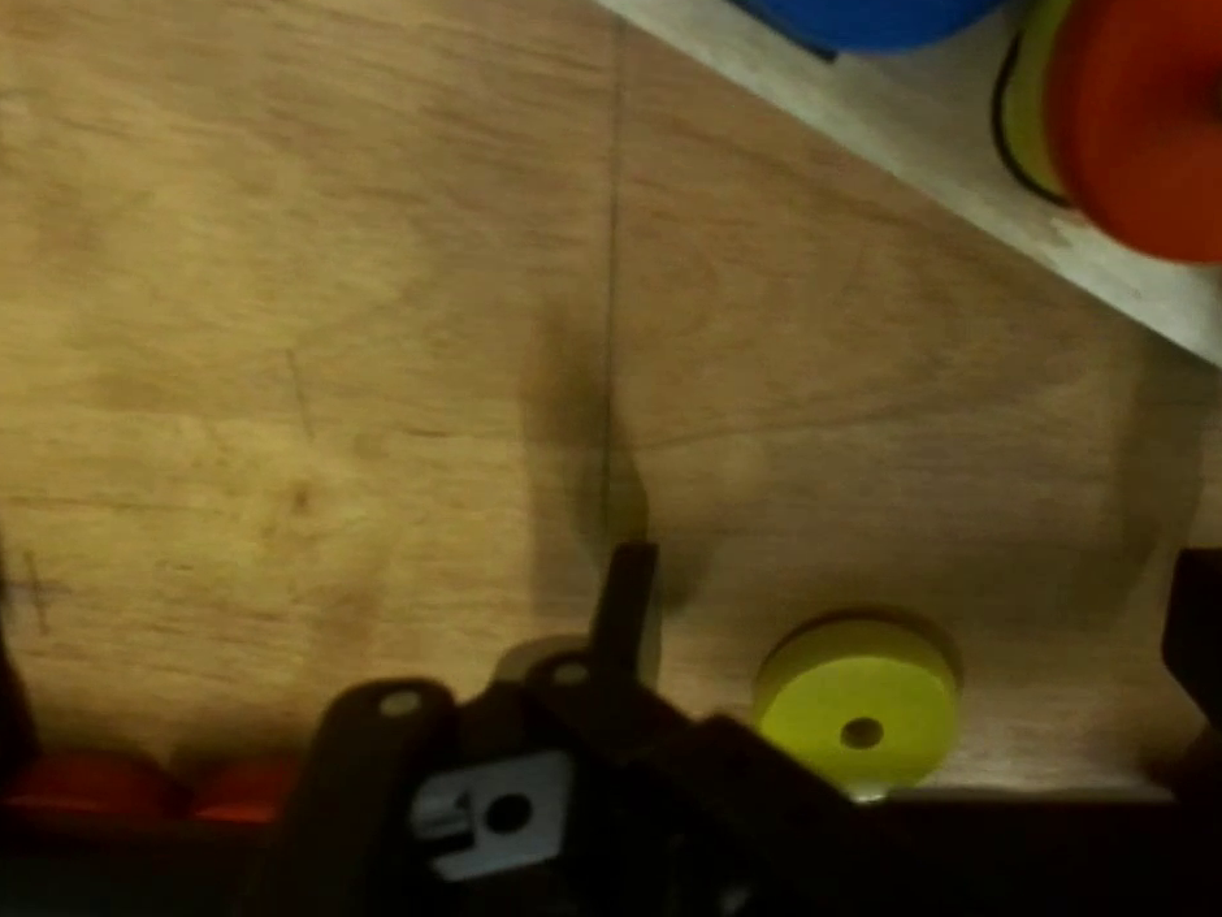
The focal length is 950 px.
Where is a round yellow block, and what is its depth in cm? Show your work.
Position in the image: (862, 708)
Edges: (782, 639), (950, 751)
Apparent span = √((950 − 782)² + (751 − 639)²) = 202 px
Actual span ≈ 3.8 cm
Depth = focal length × actual span / apparent span = 950 × 3.8 / 202 = 17.9 cm
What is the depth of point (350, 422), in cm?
15.0
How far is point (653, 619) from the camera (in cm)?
14.4
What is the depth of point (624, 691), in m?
0.111
